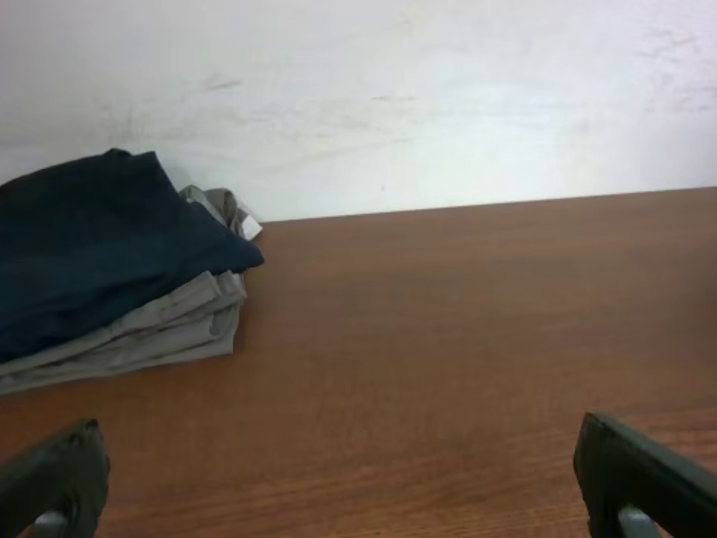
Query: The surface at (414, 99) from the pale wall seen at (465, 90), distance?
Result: Estimated: 2.5 in.
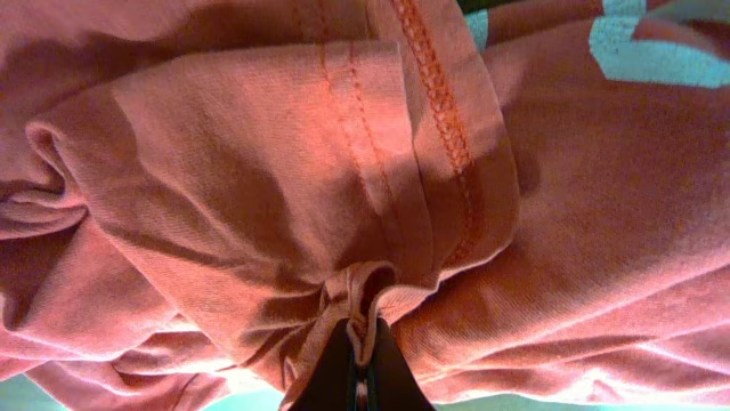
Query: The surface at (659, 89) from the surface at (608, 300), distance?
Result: Estimated: 1.9 in.
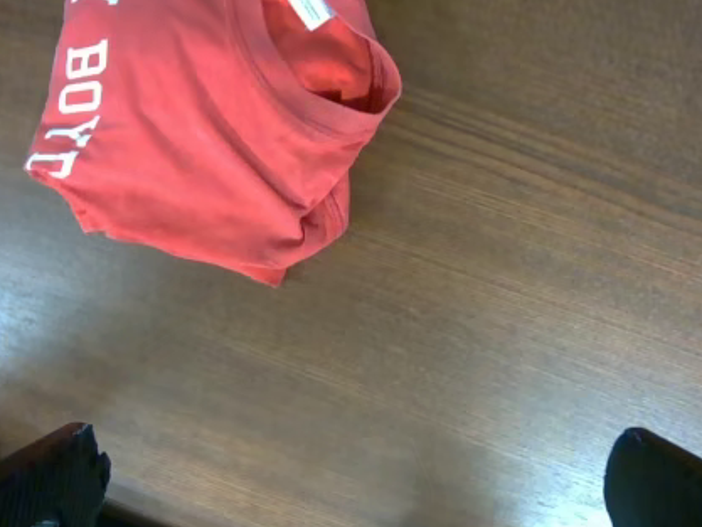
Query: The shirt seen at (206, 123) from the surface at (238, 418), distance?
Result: Estimated: 8.1 in.
